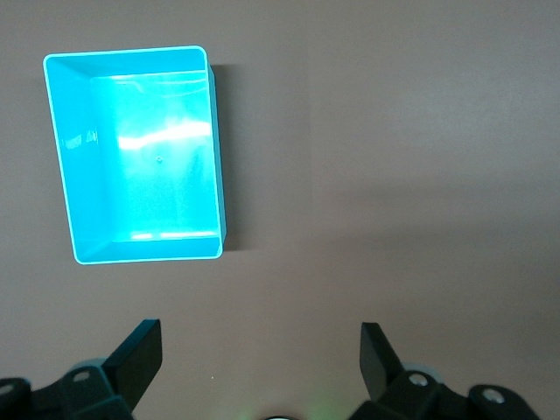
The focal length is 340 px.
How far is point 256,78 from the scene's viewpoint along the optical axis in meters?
0.59

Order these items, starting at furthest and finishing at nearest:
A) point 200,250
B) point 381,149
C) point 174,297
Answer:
point 174,297
point 381,149
point 200,250

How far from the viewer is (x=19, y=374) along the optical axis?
0.68 m

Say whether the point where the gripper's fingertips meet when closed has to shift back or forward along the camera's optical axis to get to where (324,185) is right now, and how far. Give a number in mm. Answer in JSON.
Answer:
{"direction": "forward", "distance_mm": 459}

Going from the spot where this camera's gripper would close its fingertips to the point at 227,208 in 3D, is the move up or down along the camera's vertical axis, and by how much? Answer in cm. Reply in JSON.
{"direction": "up", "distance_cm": 7.2}

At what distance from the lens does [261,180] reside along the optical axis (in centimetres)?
62.2

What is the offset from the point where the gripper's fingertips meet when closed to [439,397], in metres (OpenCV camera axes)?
(0.057, -0.008, -0.064)

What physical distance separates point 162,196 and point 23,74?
31.6cm

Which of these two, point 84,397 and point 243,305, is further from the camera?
point 243,305

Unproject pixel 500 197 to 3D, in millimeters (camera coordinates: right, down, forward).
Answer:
(408, -31, 628)

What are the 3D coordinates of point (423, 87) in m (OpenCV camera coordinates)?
(0.248, -0.224, 0.595)

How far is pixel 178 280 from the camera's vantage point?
652mm

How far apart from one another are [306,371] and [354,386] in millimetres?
105

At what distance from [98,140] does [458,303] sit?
74.6cm

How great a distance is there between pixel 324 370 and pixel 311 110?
509mm

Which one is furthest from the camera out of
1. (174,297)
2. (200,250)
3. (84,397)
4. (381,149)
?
(174,297)

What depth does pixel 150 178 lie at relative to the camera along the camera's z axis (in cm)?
61.8

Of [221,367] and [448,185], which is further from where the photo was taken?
[221,367]

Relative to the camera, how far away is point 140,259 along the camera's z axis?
21.49 inches

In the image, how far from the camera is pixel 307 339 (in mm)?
674

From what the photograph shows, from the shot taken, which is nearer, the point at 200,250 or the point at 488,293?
the point at 200,250

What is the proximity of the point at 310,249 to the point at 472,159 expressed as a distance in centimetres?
34.1

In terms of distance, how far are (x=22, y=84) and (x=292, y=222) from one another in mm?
537

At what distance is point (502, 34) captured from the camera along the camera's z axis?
1.907 feet

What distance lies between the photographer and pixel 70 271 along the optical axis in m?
0.65

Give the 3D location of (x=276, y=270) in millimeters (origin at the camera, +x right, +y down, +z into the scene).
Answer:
(-11, 109, 650)

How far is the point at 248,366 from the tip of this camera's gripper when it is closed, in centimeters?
57.7
